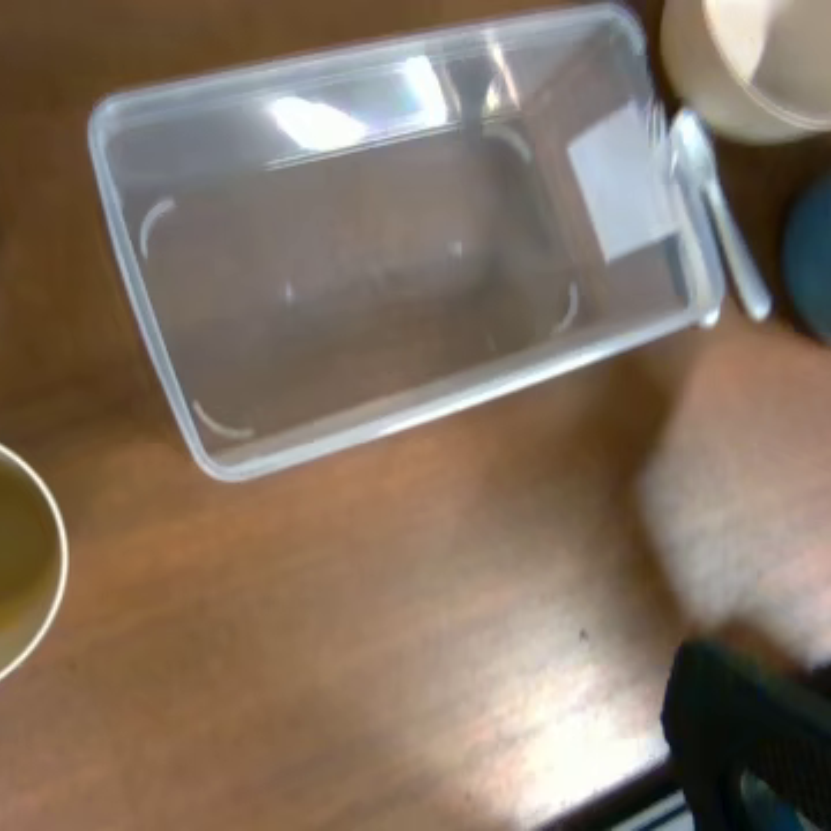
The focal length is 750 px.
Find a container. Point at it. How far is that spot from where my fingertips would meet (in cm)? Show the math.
Where the fingertips would meet: at (309, 682), depth ~ 9.5 cm
Container: at (409, 229), depth ~ 48.2 cm
Forward = object depth - fingertip depth = 48.2 - 9.5 = 38.7 cm
Right of the fingertips ~ 6.1 cm
Down from the fingertips ~ -15.4 cm
Total distance = sqrt(forward**2 + right**2 + down**2) = sqrt(38.7**2 + 6.1**2 + (-15.4)**2) = 42.1 cm
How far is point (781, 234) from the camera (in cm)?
56.4
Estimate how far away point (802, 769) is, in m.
0.071
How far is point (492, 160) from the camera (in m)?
0.503
